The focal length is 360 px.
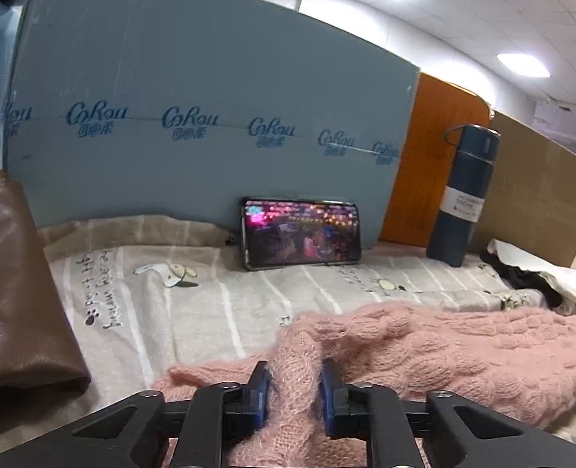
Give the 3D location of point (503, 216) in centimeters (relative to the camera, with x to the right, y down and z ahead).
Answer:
(40.9, -4.4, 60.5)

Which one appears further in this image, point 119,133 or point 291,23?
point 291,23

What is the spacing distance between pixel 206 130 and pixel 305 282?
167 millimetres

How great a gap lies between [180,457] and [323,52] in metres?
0.384

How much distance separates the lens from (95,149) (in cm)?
27.1

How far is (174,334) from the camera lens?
21.7cm

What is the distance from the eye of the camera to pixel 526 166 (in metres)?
0.581

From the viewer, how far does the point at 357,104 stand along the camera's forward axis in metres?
0.400

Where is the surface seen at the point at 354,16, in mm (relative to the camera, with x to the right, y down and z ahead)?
(756, -2618, 3706)

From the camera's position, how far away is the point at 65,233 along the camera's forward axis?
0.271 metres

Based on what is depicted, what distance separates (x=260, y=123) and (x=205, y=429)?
31.5 cm

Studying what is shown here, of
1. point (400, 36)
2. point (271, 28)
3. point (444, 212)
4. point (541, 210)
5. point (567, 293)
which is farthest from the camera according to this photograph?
point (400, 36)

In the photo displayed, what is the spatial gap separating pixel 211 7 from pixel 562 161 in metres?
0.711

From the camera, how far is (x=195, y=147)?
32.0 centimetres

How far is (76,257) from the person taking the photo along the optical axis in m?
0.263

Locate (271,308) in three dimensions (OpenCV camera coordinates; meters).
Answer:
(-0.013, 0.056, 0.269)

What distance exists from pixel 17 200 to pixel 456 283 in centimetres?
47.4

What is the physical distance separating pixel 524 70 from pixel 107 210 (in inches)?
212.61

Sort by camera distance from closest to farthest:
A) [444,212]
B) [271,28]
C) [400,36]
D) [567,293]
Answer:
[271,28] < [567,293] < [444,212] < [400,36]

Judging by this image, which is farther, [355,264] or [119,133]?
[355,264]

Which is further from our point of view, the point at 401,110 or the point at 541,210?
the point at 541,210

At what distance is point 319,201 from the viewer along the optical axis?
410 mm

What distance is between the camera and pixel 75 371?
0.137 m
